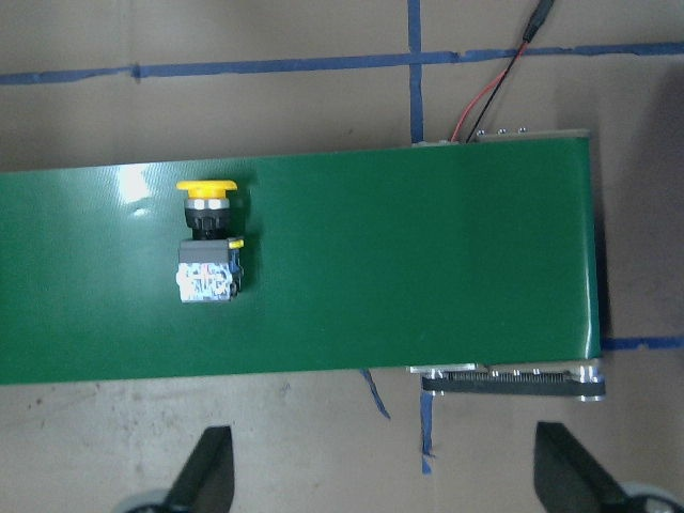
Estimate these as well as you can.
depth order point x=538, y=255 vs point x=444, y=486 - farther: point x=444, y=486
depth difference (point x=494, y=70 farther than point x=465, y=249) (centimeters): 6.9
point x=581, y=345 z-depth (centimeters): 33.7
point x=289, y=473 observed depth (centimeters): 42.0
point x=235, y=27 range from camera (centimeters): 41.7
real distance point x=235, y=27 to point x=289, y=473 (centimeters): 37.9
